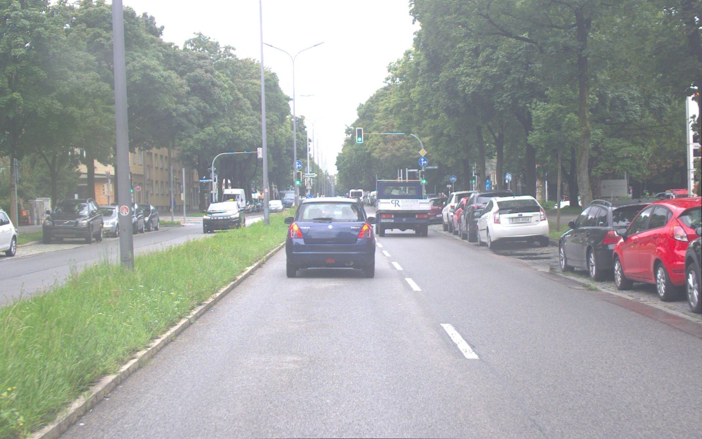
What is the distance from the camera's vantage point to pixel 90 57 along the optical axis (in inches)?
2004

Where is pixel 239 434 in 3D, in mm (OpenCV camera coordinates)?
(-700, 1400, 8053)

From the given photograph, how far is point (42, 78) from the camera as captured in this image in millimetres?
53876

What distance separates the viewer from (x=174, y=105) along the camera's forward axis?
64.8 m

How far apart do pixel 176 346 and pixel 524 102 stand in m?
36.2

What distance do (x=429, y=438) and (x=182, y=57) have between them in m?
65.0

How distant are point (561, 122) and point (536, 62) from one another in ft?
10.3

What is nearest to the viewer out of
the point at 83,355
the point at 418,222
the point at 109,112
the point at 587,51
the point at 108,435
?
the point at 108,435

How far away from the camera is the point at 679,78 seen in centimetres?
2676

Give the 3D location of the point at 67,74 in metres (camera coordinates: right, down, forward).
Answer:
(-11.62, -5.76, 51.77)

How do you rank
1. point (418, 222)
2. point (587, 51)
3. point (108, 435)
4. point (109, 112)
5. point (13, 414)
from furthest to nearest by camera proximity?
point (109, 112) → point (418, 222) → point (587, 51) → point (108, 435) → point (13, 414)

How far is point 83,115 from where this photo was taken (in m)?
49.3

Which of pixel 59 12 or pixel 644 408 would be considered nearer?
pixel 644 408

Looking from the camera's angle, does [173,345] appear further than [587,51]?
No

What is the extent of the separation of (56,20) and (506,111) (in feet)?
59.1

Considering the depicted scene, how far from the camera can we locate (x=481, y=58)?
149 feet

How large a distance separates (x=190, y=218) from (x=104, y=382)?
6980 cm

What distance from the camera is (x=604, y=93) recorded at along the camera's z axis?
4516cm

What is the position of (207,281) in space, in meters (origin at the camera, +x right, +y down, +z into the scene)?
(-1.82, 0.85, 16.18)

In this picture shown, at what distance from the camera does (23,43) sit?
47815mm

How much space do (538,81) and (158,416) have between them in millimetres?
36054

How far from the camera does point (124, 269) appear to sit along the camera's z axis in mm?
15826
